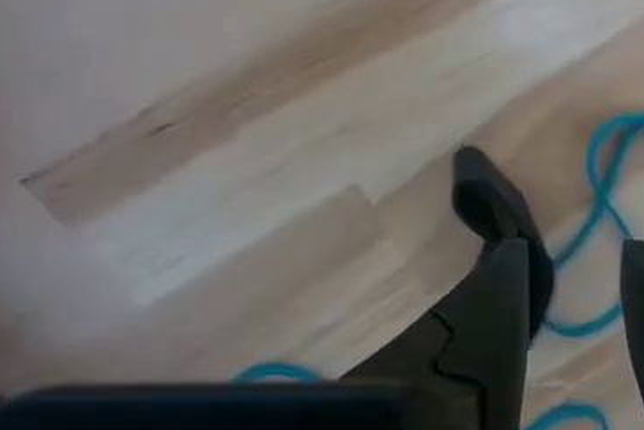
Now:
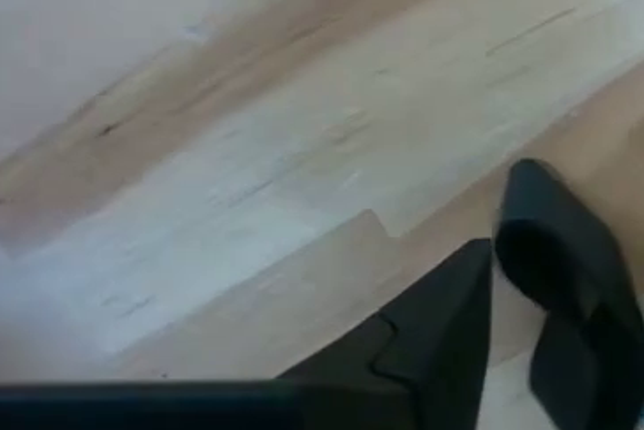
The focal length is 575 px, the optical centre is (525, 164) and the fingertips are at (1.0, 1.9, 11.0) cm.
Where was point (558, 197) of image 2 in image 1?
[491, 174]
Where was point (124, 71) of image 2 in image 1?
[182, 85]
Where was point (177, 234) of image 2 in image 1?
[210, 205]
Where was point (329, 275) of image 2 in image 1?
[324, 231]
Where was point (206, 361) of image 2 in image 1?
[223, 305]
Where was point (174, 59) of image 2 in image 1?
[219, 78]
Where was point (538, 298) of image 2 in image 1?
[477, 230]
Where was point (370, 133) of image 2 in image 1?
[358, 130]
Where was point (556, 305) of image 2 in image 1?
[488, 235]
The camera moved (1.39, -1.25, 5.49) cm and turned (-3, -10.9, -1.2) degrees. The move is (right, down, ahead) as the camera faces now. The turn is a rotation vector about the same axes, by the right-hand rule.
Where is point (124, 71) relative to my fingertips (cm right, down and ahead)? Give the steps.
Same point in image 1: (182, 85)
Lens distortion: small
With the camera's turn undone = (182, 85) rotated by (3, 10.9, 1.2) degrees = (316, 57)
Shift in x = 316 - 124 = 192 px
Pixels from centre = 316 - 525 = -209 px
Depth = (focal length * move right - pixels from centre * move ahead) / shift = (575 * 1.39 - (-209) * 5.49) / 192 = (799.25 - (-1147.41)) / 192 = 1946.66 / 192 = 10.1 cm
Right of the camera = (x - centre x) * depth / focal length = (124 - 525) * 10.1 / 575 = -7.0 cm
Down from the camera = (y - centre y) * depth / focal length = (71 - 164) * 10.1 / 575 = -1.6 cm
From the fingertips = (right, down, depth) - fingertips = (-7.0, -1.6, 10.1) - (1.0, 1.9, 11.0) = (-8.0, -3.5, -0.9) cm
Between the fingers? no
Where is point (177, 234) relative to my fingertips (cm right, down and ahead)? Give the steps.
Same point in image 1: (210, 205)
Lens distortion: small
With the camera's turn undone = (210, 205) rotated by (3, 10.9, 1.2) degrees = (340, 168)
Shift in x = 340 - 177 = 163 px
Pixels from centre = 340 - 525 = -185 px
Depth = (focal length * move right - pixels from centre * move ahead) / shift = (575 * 1.39 - (-185) * 5.49) / 163 = (799.25 - (-1015.65)) / 163 = 1814.9 / 163 = 11.1 cm
Right of the camera = (x - centre x) * depth / focal length = (177 - 525) * 11.1 / 575 = -6.7 cm
Down from the camera = (y - centre y) * depth / focal length = (234 - 164) * 11.1 / 575 = 1.4 cm
From the fingertips = (right, down, depth) - fingertips = (-6.7, 1.4, 11.1) - (1.0, 1.9, 11.0) = (-7.7, -0.5, 0.1) cm
Between the fingers? no
